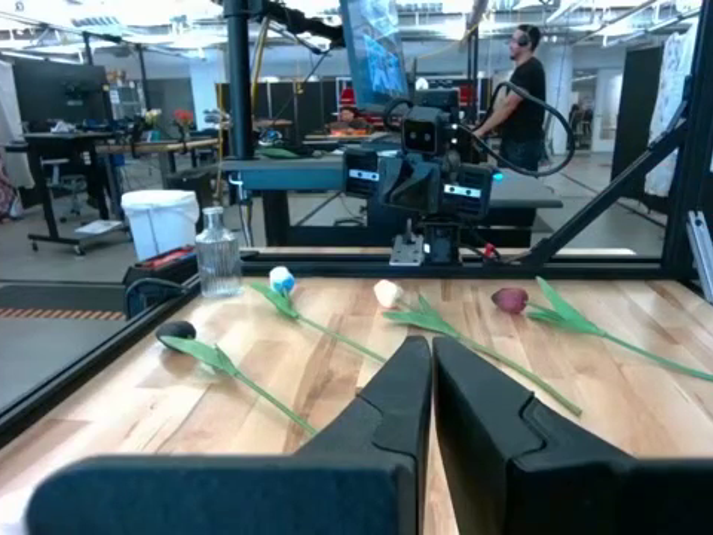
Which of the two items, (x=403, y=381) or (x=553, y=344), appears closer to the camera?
(x=403, y=381)

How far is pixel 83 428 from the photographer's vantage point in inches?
16.68

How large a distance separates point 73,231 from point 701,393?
187.12 inches

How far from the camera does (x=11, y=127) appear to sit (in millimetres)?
5216

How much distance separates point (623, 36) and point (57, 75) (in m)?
4.958

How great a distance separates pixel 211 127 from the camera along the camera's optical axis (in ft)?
17.536

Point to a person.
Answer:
(520,80)

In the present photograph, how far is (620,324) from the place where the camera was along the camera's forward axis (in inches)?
22.45

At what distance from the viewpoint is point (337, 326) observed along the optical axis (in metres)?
0.602

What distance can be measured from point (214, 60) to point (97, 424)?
5239 millimetres

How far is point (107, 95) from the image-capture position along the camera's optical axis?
13.116ft

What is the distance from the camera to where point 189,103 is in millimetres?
5197

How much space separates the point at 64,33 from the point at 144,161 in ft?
4.560

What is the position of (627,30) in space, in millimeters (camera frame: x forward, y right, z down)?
(4474, 2626, -2295)

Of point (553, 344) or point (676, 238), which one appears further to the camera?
point (676, 238)

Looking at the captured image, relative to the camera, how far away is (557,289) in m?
0.693

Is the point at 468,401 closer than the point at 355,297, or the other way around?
the point at 468,401

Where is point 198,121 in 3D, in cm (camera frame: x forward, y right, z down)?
(532.9, -170.5, -158.3)
